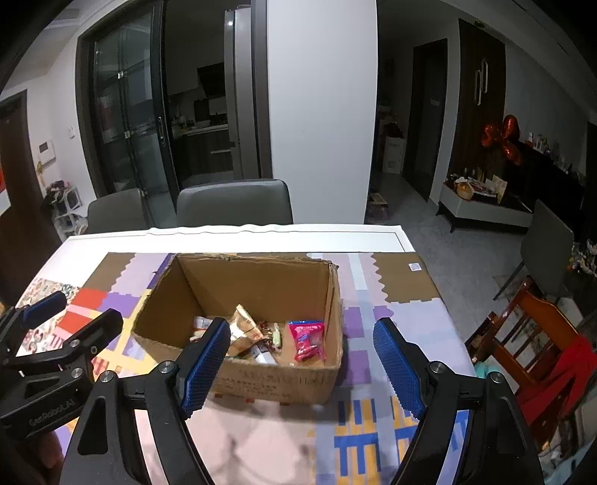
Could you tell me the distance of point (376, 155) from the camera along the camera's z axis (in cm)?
318.0

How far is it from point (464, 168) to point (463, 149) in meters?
0.207

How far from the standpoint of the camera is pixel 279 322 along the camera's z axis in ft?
1.259

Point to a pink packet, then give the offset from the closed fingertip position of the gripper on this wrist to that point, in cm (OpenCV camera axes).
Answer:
(308, 338), offset (0.9, 8.6, 20.3)

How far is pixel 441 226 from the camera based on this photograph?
6.793 ft

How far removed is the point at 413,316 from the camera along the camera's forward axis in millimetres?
396

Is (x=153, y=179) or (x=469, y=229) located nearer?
(x=153, y=179)

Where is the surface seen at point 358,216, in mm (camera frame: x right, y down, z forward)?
(382, -273, 1502)

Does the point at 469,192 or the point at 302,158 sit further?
the point at 469,192

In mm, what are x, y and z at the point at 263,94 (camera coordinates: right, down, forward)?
(-207, -883, 1017)

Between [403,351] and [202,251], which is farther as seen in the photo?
[202,251]

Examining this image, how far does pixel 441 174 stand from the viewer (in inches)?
82.46

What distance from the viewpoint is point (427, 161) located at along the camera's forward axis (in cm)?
242.4

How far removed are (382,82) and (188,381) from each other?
4274 millimetres

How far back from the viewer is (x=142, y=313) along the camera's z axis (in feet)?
0.733

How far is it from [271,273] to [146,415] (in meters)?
0.318

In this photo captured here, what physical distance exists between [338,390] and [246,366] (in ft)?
0.589

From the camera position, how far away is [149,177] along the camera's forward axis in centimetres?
142.5
